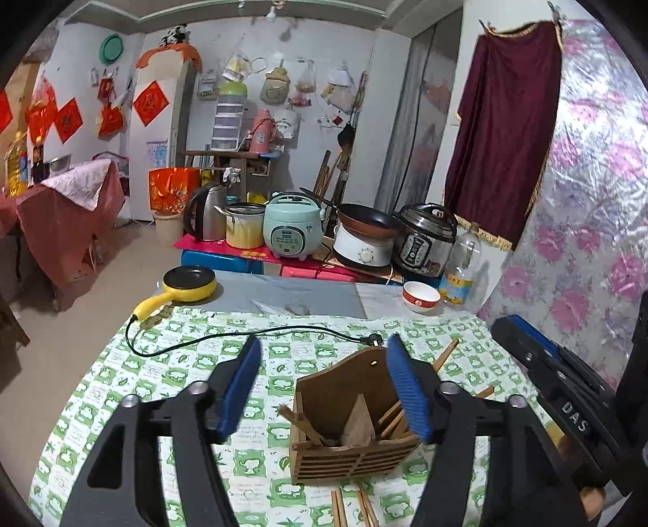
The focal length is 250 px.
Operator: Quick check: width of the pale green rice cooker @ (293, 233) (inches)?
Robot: My estimate is 7.9 in.
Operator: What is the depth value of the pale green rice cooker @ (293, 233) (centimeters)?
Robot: About 79.5 cm.
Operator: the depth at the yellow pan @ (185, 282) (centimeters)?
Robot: That's 57.2 cm.
